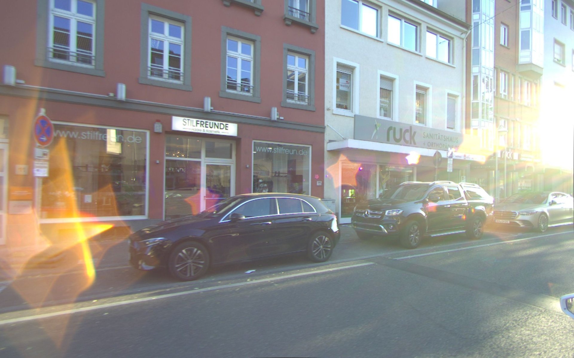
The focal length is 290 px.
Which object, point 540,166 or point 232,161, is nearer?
point 232,161

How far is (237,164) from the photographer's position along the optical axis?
10068 mm

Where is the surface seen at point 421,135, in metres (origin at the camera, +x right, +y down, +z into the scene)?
(5.73, -1.91, 12.72)

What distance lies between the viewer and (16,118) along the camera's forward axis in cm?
713

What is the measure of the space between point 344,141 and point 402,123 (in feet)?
10.4

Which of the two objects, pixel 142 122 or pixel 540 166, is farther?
pixel 540 166

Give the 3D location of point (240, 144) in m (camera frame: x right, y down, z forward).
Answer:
(-1.66, -1.19, 9.95)

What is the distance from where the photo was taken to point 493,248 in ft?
24.5

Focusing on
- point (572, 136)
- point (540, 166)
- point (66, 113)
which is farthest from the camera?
point (572, 136)

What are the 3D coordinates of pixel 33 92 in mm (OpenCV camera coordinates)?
(-6283, -2094, 7219)

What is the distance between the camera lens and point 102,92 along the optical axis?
7.99 metres

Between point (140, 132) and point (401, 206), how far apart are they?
7.87m

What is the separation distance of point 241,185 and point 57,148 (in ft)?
24.3

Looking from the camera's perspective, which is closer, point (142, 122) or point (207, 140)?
point (142, 122)

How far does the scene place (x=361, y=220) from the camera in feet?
27.0

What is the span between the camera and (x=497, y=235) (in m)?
9.31

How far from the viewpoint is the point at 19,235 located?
7126mm

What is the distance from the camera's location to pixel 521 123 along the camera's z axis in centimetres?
1984

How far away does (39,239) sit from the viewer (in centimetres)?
733

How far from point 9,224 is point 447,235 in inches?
473

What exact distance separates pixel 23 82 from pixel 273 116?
6.68 m

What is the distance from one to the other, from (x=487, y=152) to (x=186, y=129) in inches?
646

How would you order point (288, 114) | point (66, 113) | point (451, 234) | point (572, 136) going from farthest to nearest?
point (572, 136) → point (288, 114) → point (451, 234) → point (66, 113)
